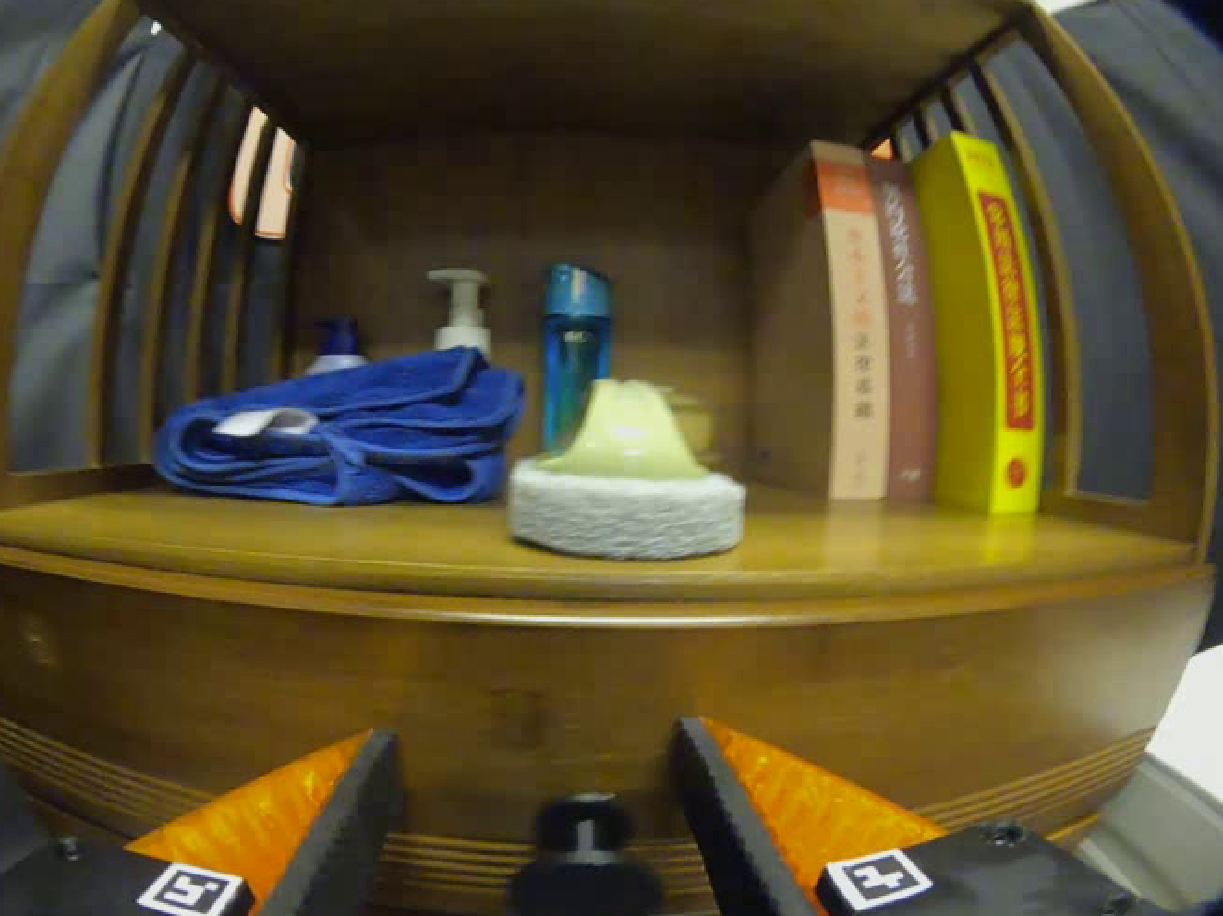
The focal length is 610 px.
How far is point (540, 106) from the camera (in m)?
0.439
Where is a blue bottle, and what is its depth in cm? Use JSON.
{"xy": [575, 331], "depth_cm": 45.4}
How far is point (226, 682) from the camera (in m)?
0.152
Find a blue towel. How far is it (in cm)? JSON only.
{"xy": [420, 414], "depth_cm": 29.1}
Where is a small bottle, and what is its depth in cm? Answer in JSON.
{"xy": [337, 344], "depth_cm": 48.4}
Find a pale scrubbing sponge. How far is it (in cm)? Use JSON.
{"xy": [592, 516], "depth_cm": 18.5}
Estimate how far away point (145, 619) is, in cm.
15.3
